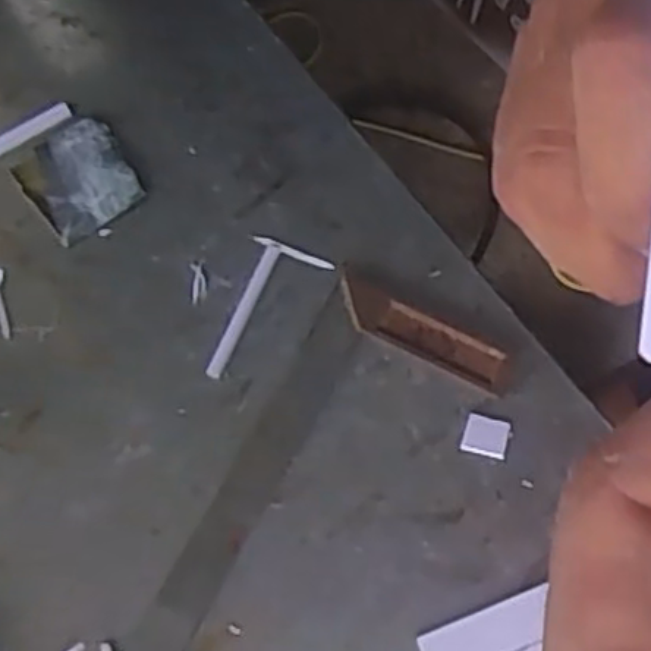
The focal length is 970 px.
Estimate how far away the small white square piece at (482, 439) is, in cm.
52.7
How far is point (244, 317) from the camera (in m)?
0.563
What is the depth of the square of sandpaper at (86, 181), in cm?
60.4
